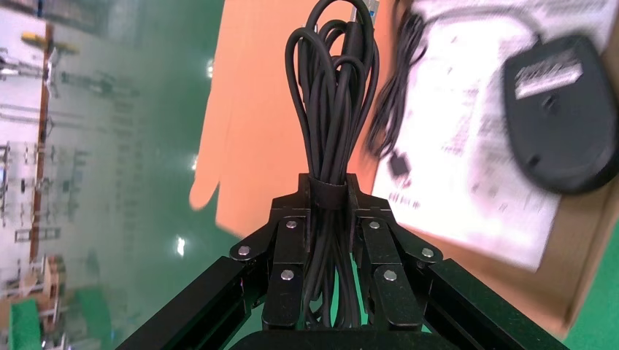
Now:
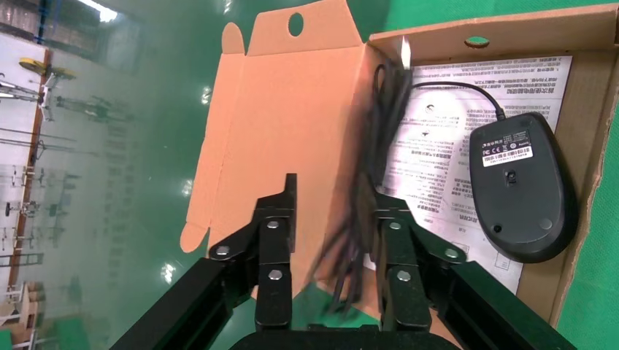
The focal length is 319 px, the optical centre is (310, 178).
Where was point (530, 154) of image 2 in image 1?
[572, 80]
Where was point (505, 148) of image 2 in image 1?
[543, 75]
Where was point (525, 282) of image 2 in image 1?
[560, 222]
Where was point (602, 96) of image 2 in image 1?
out of view
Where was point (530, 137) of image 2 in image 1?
[575, 58]
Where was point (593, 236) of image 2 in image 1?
out of view
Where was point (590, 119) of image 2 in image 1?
out of view
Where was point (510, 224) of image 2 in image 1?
[550, 154]
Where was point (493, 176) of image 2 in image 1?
[530, 106]
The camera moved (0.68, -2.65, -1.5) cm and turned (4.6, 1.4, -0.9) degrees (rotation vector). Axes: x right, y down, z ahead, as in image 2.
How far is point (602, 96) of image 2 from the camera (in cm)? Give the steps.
Match in image 1: out of view, so can't triangulate
Estimated depth ≈ 20.1 cm
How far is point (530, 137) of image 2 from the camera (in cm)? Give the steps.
Match in image 1: (575, 58)
Lens distortion: small
Without the rotation = (575, 58) rotated by (-4.6, -1.4, 0.9) degrees = (557, 92)
Parallax in y = 92 − 137 = -45 px
Pixels from centre = 92 − 178 = -86 px
Depth = (focal length × move down − pixels from centre × move ahead) / parallax = (319 × (-2.65) − (-86) × (-1.5)) / (-45) = (-845.35 − 129) / (-45) = -974.35 / (-45) = 21.7 cm
